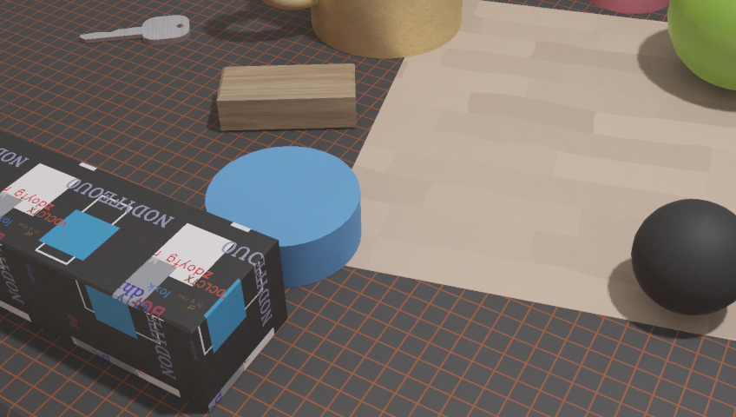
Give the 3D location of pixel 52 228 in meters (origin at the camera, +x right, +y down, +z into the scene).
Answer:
(-0.103, 0.007, 0.276)

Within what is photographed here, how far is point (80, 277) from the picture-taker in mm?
259

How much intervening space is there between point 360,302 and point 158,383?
75mm

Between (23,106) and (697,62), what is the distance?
1.030 feet

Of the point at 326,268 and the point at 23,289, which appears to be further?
the point at 326,268

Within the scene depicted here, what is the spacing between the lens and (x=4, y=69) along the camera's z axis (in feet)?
1.393

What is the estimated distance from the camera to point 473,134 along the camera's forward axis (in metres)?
0.377

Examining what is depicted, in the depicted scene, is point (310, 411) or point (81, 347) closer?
point (310, 411)

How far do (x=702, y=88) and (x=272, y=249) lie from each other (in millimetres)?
243

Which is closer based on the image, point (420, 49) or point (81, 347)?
point (81, 347)

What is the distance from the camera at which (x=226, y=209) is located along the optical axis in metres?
0.309

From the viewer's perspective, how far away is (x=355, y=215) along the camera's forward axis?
0.310m

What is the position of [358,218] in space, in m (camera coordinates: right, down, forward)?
(-0.004, 0.004, 0.315)

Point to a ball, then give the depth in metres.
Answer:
[687, 256], 0.271 metres

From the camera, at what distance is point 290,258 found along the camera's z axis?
0.298 metres

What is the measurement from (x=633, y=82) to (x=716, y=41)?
0.048 metres

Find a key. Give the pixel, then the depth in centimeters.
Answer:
(148, 30), 44.6 centimeters

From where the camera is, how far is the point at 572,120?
0.384 m

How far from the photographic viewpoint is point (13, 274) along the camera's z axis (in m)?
0.280
